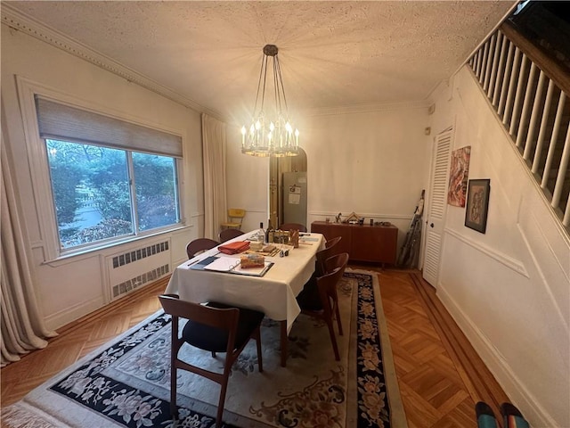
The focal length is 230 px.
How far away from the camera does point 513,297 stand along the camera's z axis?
1.70 meters

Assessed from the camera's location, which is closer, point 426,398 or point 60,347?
point 426,398

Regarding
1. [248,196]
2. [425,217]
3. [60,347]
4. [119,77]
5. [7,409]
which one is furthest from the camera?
[248,196]

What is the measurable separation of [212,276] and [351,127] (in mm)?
3663

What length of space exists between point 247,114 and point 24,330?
160 inches

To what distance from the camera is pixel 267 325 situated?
2.40 metres

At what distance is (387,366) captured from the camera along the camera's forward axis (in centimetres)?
184

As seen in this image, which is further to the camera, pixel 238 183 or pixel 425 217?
pixel 238 183

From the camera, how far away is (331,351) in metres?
2.01

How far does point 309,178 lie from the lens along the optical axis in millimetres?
4562

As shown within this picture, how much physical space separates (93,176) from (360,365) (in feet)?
11.1

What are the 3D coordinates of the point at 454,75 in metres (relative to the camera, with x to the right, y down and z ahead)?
(2.10, -1.71, 2.83)

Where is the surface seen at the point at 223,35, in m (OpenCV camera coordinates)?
(-0.56, -1.63, 2.09)

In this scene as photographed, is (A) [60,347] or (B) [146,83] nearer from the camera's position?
(A) [60,347]

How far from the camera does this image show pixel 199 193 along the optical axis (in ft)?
14.2

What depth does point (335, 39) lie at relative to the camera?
2160 millimetres

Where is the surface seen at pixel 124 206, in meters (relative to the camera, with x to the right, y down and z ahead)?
(-2.14, -0.10, 3.05)

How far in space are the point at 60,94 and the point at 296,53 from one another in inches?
92.9

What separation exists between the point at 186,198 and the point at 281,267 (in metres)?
2.80

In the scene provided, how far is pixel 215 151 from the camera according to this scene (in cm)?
452

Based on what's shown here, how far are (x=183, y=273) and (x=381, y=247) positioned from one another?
10.6ft

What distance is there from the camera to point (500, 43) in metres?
2.06

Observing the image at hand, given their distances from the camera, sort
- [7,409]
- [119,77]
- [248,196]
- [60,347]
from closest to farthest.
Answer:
[7,409], [60,347], [119,77], [248,196]
